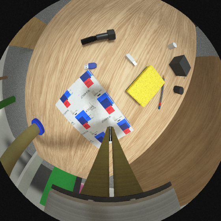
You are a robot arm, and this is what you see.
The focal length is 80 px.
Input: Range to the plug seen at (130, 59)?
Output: Around 15.5 centimetres
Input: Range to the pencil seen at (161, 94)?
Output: Around 19.3 centimetres
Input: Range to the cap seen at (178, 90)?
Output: Around 16.4 centimetres
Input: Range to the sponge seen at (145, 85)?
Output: Around 16.6 centimetres
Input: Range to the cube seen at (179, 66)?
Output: Around 12.3 centimetres
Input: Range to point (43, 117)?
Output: Around 23.3 centimetres
